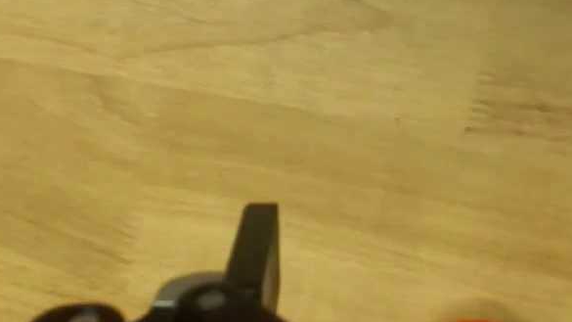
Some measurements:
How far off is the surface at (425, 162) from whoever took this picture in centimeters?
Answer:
24.4
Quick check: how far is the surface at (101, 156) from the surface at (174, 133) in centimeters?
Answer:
2.9
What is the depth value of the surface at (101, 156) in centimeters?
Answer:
27.1
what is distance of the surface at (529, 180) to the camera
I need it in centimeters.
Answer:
23.7
